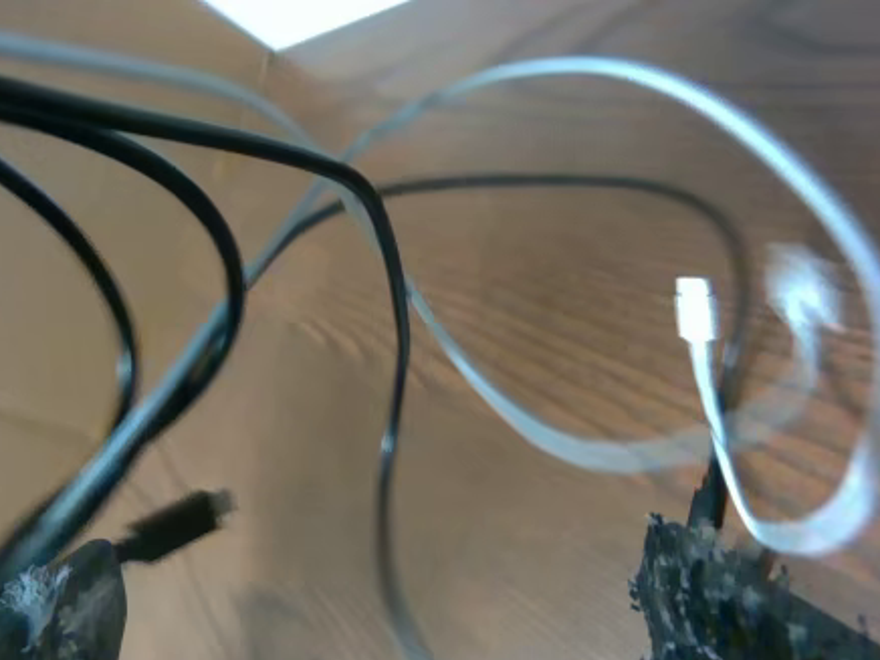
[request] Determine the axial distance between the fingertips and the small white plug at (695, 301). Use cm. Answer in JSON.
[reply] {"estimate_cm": 22.7}
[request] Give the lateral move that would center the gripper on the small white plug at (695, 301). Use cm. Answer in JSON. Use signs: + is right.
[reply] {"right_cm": 15.9}
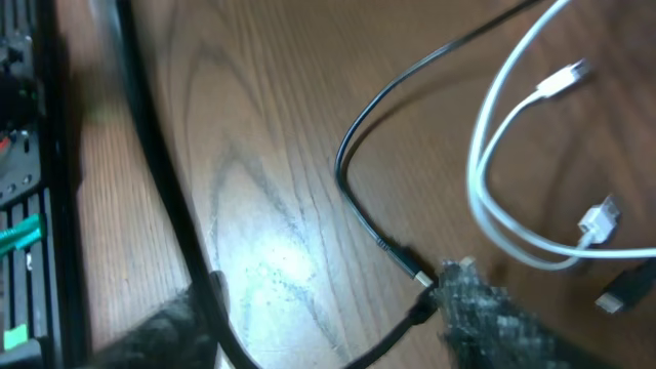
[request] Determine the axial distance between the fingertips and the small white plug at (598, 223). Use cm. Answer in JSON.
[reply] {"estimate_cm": 8.7}
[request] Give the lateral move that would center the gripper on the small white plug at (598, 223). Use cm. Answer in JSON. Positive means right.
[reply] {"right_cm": 15.2}
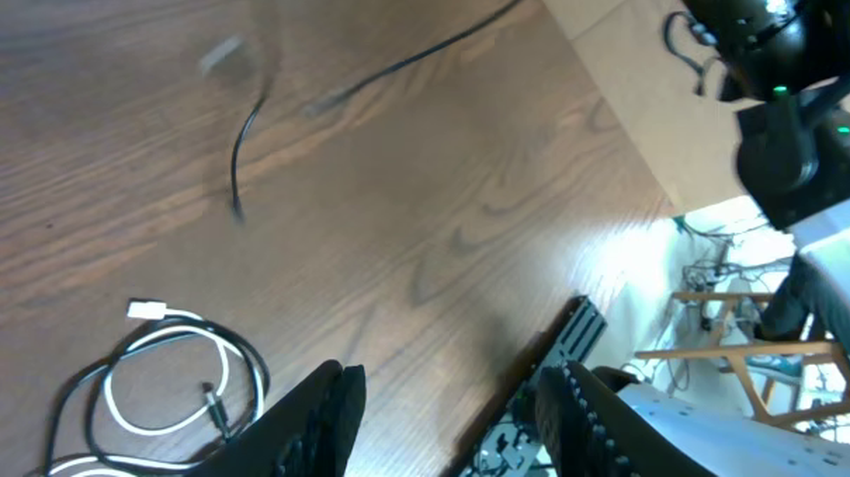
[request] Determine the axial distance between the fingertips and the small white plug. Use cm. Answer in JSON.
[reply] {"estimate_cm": 25.7}
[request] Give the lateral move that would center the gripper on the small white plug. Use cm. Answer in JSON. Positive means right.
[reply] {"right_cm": -27.3}
